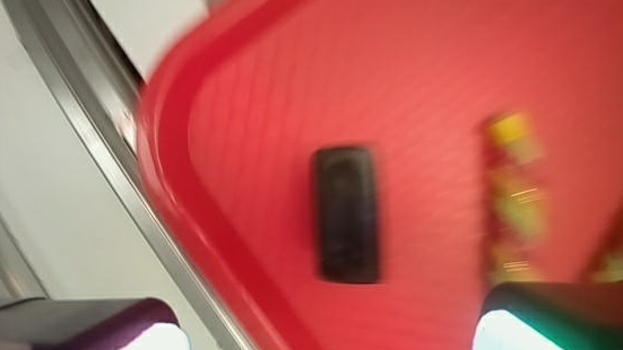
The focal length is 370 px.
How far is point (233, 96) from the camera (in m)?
0.194
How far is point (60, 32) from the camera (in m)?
0.204
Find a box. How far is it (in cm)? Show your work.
Position in the image: (347, 212)
Edges: (342, 146), (352, 284)
Apparent span = sqrt((352 - 342)**2 + (284 - 146)**2) = 138 px
Actual span ~ 6.2 cm
Depth = focal length * actual span / apparent span = 370 * 6.2 / 138 = 16.6 cm
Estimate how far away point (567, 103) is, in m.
0.193
